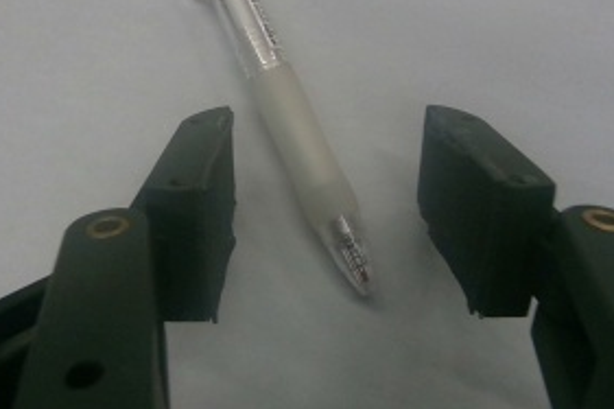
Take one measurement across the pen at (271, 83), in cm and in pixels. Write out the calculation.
Physical size ≈ 1.1 cm
Endpoints: (254, 92), (293, 73)
Size in the image = √((293 − 254)² + (92 − 73)²) = 43 px
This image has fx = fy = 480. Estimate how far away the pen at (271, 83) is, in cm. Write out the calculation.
Distance from the camera = focal length × physical size / size in the image = 480 × 1.1 / 43 = 12.3 cm
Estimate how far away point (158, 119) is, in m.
0.118
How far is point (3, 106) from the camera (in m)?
0.118
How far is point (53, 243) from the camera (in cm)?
10.5
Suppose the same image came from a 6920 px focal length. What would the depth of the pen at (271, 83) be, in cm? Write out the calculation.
Distance from the camera = focal length × physical size / size in the image = 6920 × 1.1 / 43 = 177.0 cm
